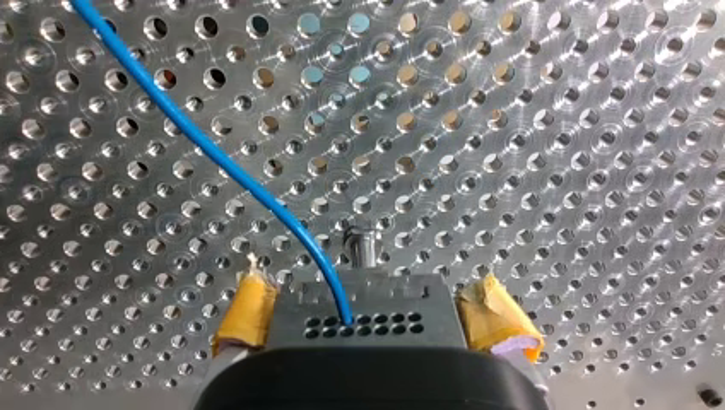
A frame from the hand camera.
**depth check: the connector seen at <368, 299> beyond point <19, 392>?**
no

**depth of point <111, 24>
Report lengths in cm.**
~20.5 cm

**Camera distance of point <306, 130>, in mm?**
~226 mm

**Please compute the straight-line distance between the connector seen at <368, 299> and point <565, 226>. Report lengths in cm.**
~16.0 cm

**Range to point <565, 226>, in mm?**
~253 mm

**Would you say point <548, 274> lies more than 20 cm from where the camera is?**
yes

